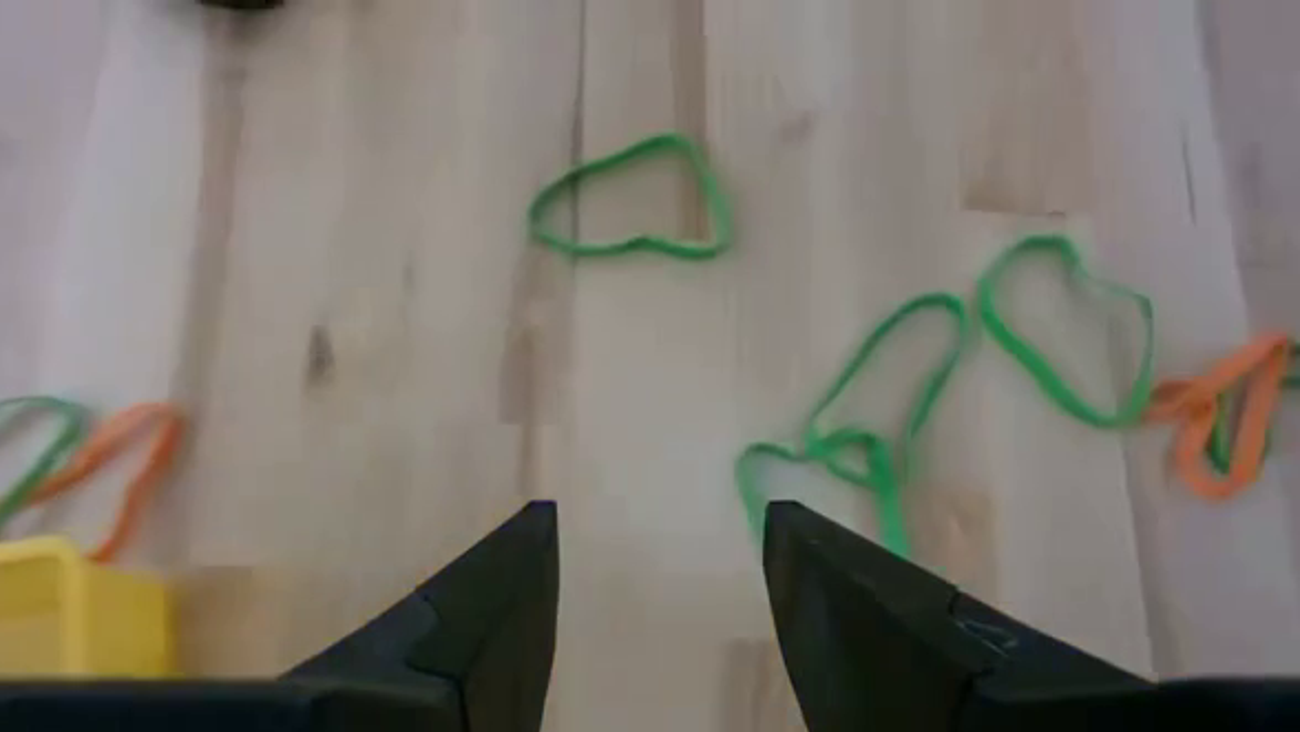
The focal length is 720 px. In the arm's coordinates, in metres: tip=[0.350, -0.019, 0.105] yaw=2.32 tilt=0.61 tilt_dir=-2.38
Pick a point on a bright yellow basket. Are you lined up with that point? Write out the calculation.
Bright yellow basket: pixel (5, 609)
Where the gripper would land, going straight down: (637, 562)
Offset right in the picture ≈ -0.181 m
Offset up in the picture ≈ -0.014 m
Picture right, in the arm's axes = (cos(yaw), sin(yaw)) = (cos(2.32), sin(2.32)) = (-0.681, 0.732)
Picture up, in the arm's axes = (-sin(yaw), cos(yaw)) = (-0.732, -0.681)
Move = offset right * picture right + offset up * picture up = -0.181 * (-0.681, 0.732) + (-0.014) * (-0.732, -0.681) = (0.134, -0.123) m
New position = tip + move = (0.350, -0.019) + (0.134, -0.123) = (0.484, -0.142) m
Distance to move = sqrt(0.134^2 + (-0.123)^2) = 0.182 m
Lined up (within 0.02 m)? 0.182 >= 0.02, so no
